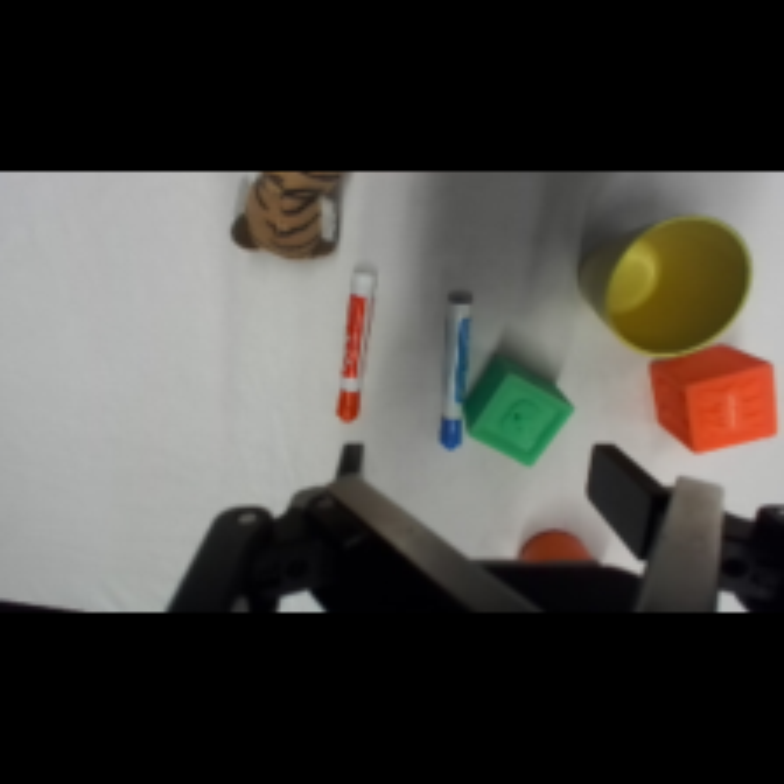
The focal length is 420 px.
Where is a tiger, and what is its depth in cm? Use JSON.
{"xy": [288, 211], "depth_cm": 26.2}
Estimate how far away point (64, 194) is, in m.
0.321
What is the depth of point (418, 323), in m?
0.336
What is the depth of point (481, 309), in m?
0.329
